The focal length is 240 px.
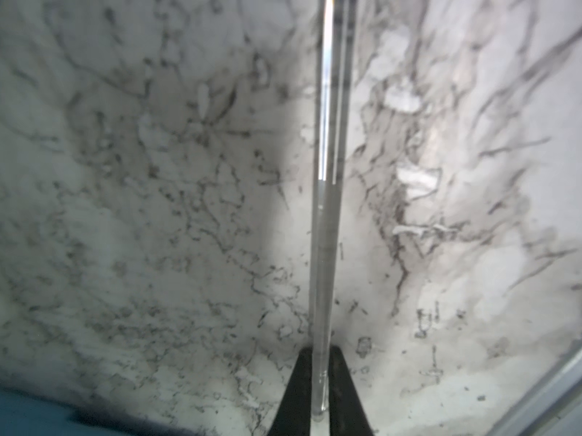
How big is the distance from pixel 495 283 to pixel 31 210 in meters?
0.144

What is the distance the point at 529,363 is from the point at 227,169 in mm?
123

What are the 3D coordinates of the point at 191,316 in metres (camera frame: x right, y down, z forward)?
(-0.036, 0.034, 0.095)

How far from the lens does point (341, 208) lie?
6.7 cm

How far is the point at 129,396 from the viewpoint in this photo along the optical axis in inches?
4.89

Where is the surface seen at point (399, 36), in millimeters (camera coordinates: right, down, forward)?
(23, -36, 49)

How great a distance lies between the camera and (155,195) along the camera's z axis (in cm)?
7.5

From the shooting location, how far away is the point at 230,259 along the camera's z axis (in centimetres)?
8.1

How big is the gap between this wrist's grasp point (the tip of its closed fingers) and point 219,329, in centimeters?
3.9

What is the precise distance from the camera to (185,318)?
96 mm

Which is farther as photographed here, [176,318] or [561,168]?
[176,318]

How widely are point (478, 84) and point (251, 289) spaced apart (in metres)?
0.082

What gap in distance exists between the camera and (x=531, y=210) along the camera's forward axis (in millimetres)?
59

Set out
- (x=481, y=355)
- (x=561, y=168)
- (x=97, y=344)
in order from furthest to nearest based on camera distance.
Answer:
(x=97, y=344), (x=481, y=355), (x=561, y=168)

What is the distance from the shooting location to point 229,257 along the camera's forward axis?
0.080 m

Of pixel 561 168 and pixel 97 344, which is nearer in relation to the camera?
pixel 561 168

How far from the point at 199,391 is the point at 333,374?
0.072 meters

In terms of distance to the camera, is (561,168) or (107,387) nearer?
(561,168)

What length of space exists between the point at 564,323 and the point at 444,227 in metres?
0.057

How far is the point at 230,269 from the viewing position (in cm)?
8.2

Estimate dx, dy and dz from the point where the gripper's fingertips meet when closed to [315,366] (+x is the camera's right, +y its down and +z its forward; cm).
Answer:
(0.0, 0.3, 0.4)

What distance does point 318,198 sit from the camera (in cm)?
6.7

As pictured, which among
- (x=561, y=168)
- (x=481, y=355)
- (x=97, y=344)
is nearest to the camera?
(x=561, y=168)

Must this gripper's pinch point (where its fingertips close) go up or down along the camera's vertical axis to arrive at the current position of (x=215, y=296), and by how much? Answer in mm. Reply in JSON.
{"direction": "up", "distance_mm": 27}

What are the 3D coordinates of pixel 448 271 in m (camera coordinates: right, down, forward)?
(0.048, 0.015, 0.070)

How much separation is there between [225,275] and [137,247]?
1.14 inches

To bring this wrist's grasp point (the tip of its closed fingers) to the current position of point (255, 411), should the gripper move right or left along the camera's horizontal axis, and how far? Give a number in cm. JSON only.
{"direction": "left", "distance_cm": 2.7}
